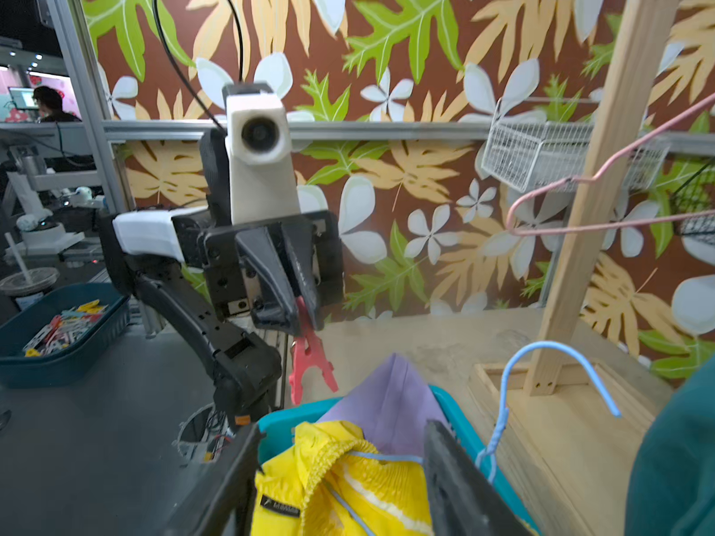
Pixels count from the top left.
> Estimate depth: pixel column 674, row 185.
23.5 inches
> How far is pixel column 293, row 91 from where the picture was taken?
21.9 inches
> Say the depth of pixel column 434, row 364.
24.3 inches
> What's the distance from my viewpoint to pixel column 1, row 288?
23.0 inches
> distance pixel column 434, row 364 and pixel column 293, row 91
22.2 inches
